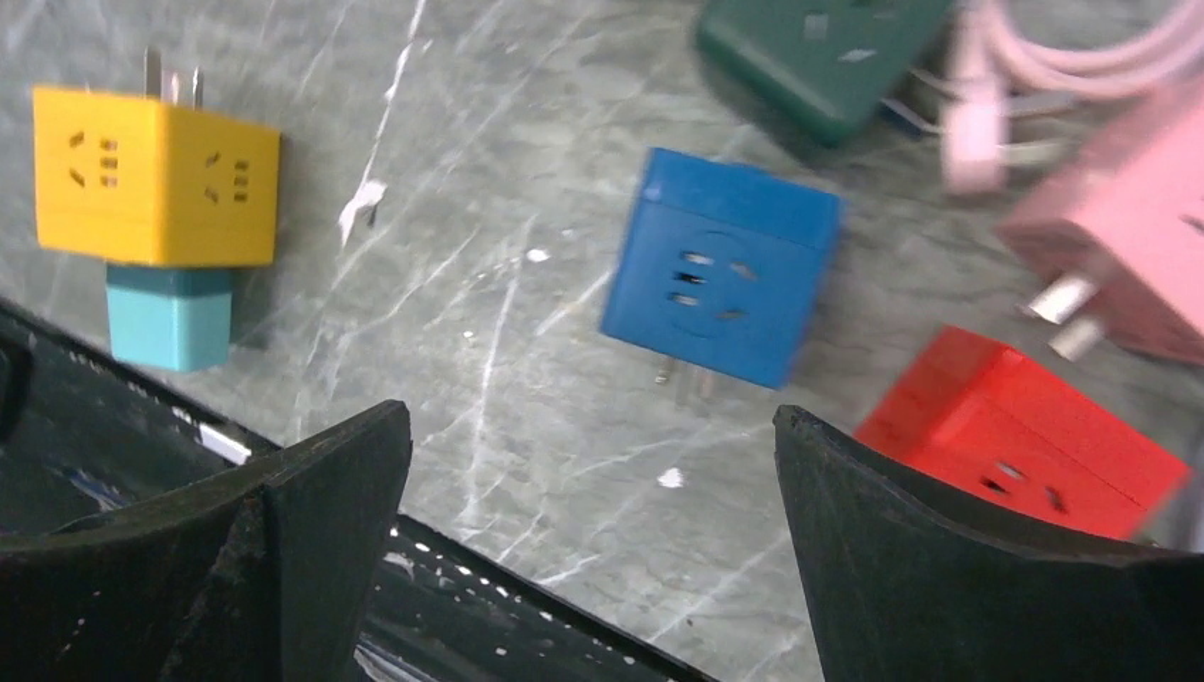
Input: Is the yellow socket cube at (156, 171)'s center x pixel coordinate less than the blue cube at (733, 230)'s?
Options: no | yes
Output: yes
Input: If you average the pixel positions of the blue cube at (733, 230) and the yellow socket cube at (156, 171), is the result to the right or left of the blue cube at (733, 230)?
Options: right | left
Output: left
